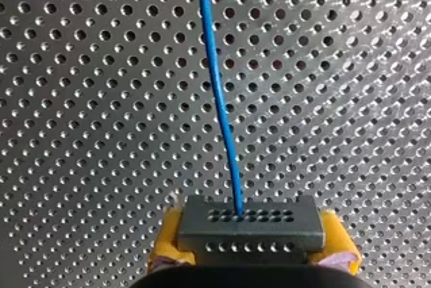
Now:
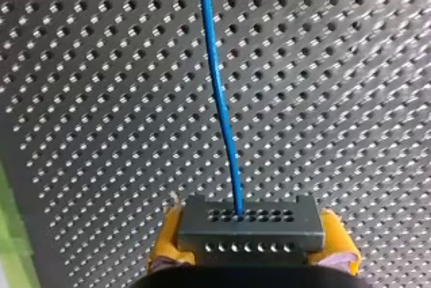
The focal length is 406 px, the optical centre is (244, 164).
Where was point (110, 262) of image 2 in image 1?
[71, 276]
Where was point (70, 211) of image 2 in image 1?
[31, 221]
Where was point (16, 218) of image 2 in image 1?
out of view
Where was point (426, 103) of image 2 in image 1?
[394, 121]
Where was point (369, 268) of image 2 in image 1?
hidden
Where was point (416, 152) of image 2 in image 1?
[385, 169]
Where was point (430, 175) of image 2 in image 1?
[398, 193]
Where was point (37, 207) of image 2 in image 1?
out of view
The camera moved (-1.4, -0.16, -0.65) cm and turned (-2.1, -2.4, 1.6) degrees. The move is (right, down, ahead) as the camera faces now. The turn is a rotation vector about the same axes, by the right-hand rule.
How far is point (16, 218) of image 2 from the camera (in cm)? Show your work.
Same point in image 1: out of view, so can't triangulate
Depth by eye ≈ 45.2 cm
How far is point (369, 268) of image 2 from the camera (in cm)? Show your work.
Same point in image 1: hidden, so can't triangulate
Depth by eye ≈ 48.2 cm
